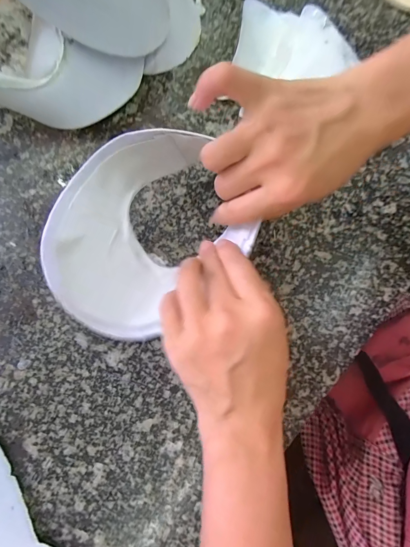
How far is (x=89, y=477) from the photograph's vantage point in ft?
0.741

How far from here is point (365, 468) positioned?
0.298 metres

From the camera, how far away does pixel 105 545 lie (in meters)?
0.217

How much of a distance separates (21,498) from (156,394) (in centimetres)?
11.8

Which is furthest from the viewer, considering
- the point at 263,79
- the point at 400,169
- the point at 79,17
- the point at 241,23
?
the point at 241,23

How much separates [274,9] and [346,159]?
23.1cm

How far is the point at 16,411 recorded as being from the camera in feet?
0.769

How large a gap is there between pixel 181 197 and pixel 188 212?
0.016m

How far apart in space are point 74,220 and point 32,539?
0.728ft

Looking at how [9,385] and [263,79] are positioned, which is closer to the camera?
[263,79]

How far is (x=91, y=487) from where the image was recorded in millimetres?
225

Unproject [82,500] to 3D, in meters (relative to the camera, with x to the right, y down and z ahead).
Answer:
(-0.089, 0.166, 0.223)

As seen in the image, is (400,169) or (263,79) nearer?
(263,79)

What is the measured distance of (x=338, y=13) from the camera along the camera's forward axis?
0.303 meters

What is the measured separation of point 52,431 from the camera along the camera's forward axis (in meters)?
0.232

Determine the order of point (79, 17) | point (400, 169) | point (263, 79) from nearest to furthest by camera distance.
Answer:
point (263, 79) → point (79, 17) → point (400, 169)

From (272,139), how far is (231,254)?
2.91 inches

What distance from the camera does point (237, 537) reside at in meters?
0.159

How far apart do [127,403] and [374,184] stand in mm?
277

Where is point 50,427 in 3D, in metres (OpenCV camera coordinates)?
(-0.118, 0.117, 0.232)

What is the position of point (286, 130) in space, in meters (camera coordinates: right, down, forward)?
(0.044, -0.077, 0.164)

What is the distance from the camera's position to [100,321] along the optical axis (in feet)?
0.699

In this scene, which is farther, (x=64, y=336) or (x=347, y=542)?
(x=347, y=542)
